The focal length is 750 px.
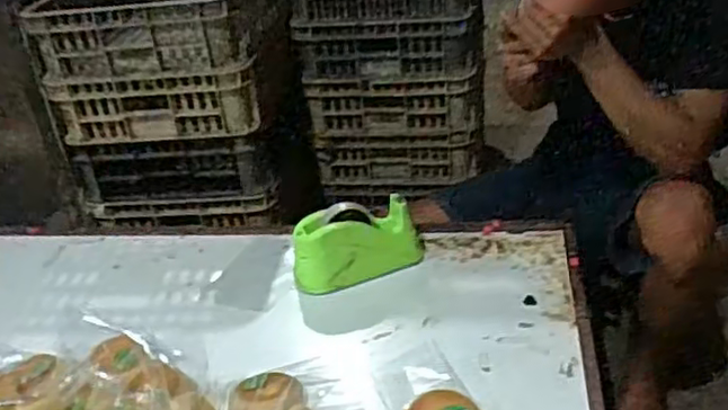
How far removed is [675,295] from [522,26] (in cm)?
56.0

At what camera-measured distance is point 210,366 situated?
3.383ft

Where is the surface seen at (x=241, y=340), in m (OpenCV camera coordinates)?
(-0.177, 0.197, 1.078)

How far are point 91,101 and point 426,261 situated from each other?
748mm

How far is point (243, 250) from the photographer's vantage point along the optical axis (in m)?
1.292

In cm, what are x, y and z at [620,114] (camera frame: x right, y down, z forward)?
(38.7, -13.6, 114.5)

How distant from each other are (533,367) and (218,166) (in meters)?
0.809

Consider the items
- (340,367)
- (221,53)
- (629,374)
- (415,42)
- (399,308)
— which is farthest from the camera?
(415,42)

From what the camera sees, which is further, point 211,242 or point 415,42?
point 415,42

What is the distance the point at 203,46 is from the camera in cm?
139.3

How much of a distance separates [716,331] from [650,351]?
0.146 meters

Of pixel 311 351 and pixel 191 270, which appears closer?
pixel 311 351

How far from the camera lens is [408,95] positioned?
1.705 m

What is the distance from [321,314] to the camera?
110.9 centimetres

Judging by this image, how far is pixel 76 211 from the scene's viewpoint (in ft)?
5.249

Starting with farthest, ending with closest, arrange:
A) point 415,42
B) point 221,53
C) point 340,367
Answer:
point 415,42
point 221,53
point 340,367

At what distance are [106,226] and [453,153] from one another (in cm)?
78.8

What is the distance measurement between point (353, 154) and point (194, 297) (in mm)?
704

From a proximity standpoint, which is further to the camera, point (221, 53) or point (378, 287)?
point (221, 53)

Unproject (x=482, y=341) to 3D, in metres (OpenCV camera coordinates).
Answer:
(0.160, 0.184, 1.003)

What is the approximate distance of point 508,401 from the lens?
90.1 cm

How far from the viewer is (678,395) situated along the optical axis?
1.239 meters

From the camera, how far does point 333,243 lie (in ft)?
3.701
